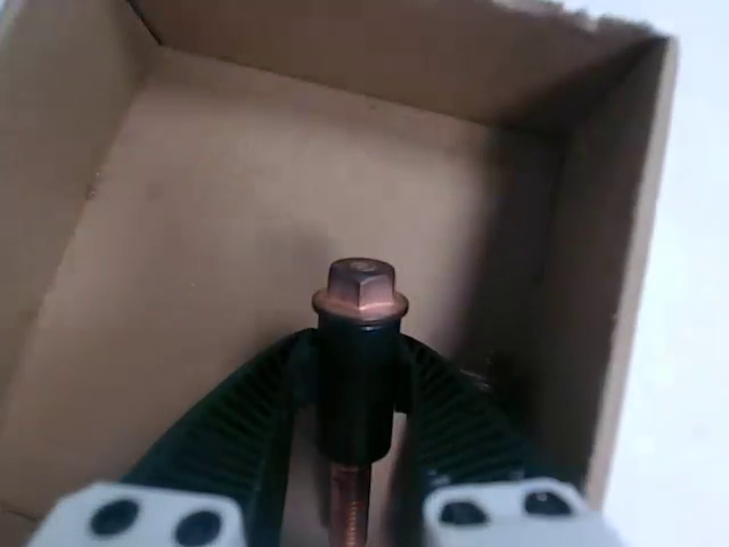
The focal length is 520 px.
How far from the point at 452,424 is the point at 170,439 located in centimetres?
5.1

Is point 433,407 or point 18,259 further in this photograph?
point 18,259

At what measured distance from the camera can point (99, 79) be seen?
0.554ft

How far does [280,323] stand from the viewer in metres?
0.165

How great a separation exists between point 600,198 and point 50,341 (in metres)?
0.172

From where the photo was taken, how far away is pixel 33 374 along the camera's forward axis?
0.165 m

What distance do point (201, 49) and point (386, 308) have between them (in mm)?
125

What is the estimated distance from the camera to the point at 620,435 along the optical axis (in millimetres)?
152

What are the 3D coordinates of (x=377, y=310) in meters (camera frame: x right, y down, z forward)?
(0.004, 0.010, 0.115)

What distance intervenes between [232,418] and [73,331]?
0.099 meters

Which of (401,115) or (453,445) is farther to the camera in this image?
(401,115)

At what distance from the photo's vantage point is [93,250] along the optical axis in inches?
6.83

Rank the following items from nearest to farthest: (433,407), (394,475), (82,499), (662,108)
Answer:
(82,499), (433,407), (662,108), (394,475)

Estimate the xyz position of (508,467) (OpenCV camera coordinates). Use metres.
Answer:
(0.024, 0.033, 0.085)

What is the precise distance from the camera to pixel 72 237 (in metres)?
0.175

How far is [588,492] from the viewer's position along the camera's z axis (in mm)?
105

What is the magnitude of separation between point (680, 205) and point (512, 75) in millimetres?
70

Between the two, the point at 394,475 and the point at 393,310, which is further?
the point at 394,475

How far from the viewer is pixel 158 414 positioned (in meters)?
0.161

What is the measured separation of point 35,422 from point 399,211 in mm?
133

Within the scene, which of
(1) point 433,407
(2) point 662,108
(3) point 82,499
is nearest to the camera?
(3) point 82,499

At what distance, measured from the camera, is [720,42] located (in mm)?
179

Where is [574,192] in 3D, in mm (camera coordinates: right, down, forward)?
(65, -22, 158)
